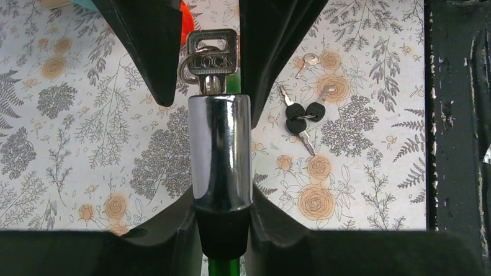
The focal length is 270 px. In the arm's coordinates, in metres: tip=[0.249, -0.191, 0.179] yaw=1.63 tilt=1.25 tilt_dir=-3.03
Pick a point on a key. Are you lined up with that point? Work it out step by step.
Key: pixel (310, 58)
Where the gripper would land if lowered vertically: (225, 181)
Gap right in the picture ≈ 0.087 m
Gap up in the picture ≈ 0.205 m
Picture right, in the arm's axes = (cos(yaw), sin(yaw)) = (cos(1.63), sin(1.63)) = (-0.059, 0.998)
Picture up, in the arm's axes = (-sin(yaw), cos(yaw)) = (-0.998, -0.059)
Move = gap right · picture right + gap up · picture up = 0.087 · (-0.059, 0.998) + 0.205 · (-0.998, -0.059) = (-0.210, 0.075) m
New position = tip + move = (0.249, -0.191) + (-0.210, 0.075) = (0.039, -0.116) m
Length of the move = √((-0.210)² + 0.075²) = 0.223 m
Lined up (within 0.02 m)? 0.223 ≥ 0.02, so no
